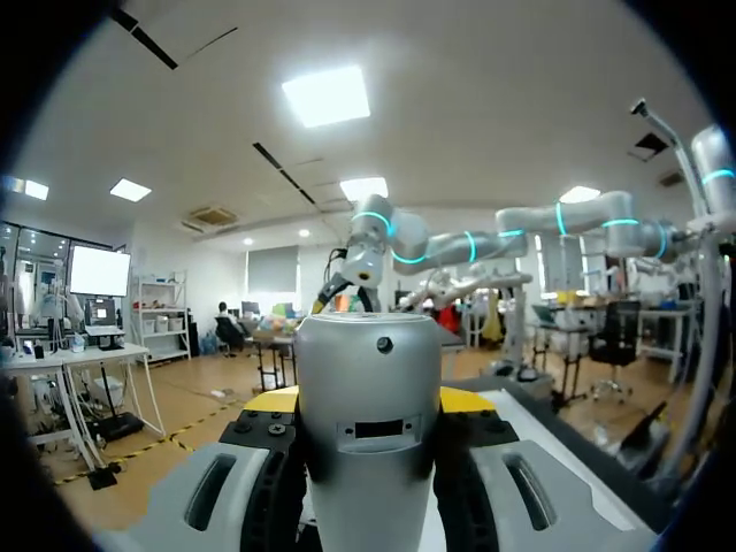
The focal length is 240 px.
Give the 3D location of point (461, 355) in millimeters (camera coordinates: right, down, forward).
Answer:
(1433, 1169, 3673)

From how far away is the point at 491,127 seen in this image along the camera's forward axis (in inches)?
72.01

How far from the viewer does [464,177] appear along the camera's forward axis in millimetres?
2935

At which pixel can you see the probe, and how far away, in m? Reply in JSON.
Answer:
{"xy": [368, 403], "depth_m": 0.069}

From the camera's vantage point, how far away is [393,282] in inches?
188.04

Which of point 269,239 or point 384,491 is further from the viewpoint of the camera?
point 269,239

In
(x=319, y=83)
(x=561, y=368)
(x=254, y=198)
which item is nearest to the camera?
(x=319, y=83)

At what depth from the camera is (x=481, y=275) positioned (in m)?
1.49

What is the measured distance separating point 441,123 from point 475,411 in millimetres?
2476

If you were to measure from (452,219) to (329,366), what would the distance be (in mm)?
4679

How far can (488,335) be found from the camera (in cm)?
380.7

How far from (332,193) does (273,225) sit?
1.50 metres

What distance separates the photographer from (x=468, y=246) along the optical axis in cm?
68.3

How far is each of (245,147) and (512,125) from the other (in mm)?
2698

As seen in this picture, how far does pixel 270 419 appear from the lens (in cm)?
7.1

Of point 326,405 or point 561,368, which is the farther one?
point 561,368

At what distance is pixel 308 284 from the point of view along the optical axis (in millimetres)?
4870

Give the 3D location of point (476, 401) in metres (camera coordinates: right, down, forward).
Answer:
(0.041, 0.047, 0.083)
